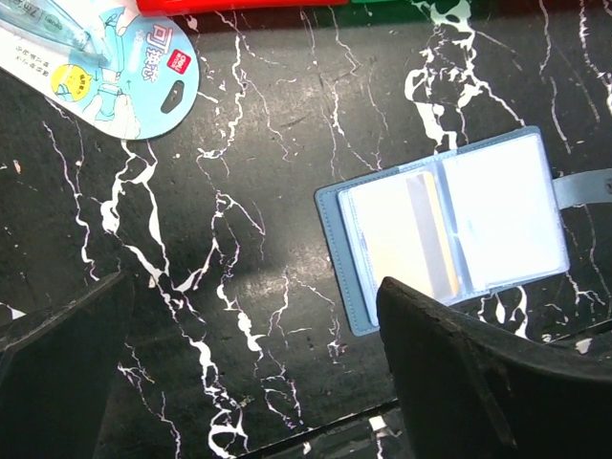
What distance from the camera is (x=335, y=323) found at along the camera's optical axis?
28.6 centimetres

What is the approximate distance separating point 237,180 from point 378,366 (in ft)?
0.532

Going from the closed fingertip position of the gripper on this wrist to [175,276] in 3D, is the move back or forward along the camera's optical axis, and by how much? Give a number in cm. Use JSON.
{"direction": "forward", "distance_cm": 11.3}

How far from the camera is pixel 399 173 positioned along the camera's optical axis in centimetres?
28.1

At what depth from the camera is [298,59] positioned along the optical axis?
0.264m

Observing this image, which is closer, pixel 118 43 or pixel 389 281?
pixel 389 281

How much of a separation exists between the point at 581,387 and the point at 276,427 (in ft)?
0.852

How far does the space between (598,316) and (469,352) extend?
0.303 metres

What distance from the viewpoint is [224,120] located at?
25.8cm

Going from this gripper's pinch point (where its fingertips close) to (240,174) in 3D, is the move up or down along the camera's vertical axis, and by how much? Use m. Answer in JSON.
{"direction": "up", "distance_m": 0.054}

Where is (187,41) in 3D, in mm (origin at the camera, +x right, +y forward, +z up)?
(-72, 246, 115)

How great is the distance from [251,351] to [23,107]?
21.1 cm

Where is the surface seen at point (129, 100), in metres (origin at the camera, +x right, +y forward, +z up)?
(-0.108, 0.243, 0.079)

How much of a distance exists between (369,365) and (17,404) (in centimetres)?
25.0

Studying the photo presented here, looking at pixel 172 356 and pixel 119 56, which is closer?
pixel 119 56

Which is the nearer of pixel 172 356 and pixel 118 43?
pixel 118 43

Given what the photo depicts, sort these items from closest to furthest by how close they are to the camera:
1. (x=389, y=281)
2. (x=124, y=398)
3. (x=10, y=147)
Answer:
(x=389, y=281)
(x=10, y=147)
(x=124, y=398)

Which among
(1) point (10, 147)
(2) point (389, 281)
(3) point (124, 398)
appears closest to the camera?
(2) point (389, 281)

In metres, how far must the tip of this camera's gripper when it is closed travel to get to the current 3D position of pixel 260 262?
0.124

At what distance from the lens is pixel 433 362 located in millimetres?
105

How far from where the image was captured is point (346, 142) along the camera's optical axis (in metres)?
0.276

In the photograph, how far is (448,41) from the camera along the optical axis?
28.4cm

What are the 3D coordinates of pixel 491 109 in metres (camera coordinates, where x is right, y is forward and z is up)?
(0.125, 0.295, 0.081)

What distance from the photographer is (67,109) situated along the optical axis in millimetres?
237

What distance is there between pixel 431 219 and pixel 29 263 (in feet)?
0.854

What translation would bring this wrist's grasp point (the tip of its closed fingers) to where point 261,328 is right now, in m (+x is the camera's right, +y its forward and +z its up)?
(-0.011, 0.128, -0.047)

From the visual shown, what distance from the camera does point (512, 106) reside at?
11.73 inches
